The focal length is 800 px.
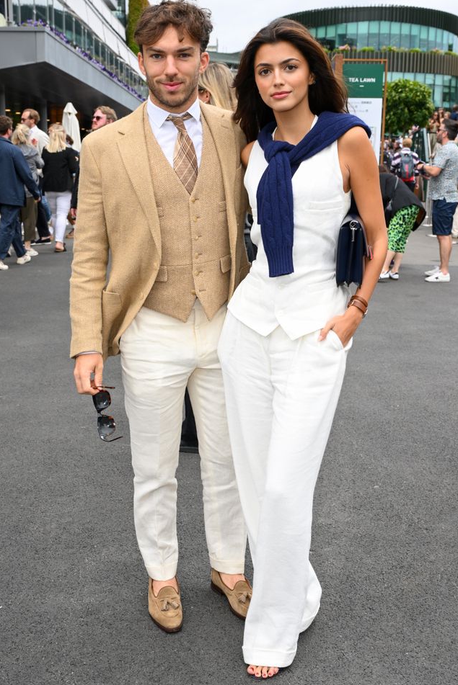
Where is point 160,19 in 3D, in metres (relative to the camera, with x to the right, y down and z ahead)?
(-0.22, -1.05, 2.61)

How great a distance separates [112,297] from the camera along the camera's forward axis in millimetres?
2852

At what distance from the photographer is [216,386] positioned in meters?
2.96

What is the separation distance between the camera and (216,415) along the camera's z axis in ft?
9.84

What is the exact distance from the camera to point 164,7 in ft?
8.66

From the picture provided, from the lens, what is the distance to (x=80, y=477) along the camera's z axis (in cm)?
446

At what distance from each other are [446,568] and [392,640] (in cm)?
64

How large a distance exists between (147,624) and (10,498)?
142 centimetres

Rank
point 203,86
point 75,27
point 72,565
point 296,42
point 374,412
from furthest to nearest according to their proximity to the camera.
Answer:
point 75,27, point 374,412, point 203,86, point 72,565, point 296,42

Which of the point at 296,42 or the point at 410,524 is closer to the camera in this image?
the point at 296,42

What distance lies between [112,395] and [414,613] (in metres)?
3.56

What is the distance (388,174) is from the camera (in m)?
10.8

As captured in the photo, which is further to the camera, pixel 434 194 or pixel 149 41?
pixel 434 194

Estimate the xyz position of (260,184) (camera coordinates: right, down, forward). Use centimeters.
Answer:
(10, -51, 260)

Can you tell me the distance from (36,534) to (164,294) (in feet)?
5.17

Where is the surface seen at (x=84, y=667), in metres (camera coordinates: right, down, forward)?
(-0.50, 1.12, 2.77)

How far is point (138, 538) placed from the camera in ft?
10.2

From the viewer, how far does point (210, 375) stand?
295 centimetres

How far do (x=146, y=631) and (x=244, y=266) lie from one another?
141cm

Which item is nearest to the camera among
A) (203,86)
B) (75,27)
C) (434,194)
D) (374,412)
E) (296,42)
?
(296,42)

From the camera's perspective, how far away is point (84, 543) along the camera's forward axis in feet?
12.1

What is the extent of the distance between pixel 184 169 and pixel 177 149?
0.25ft

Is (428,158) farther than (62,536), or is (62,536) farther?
(428,158)
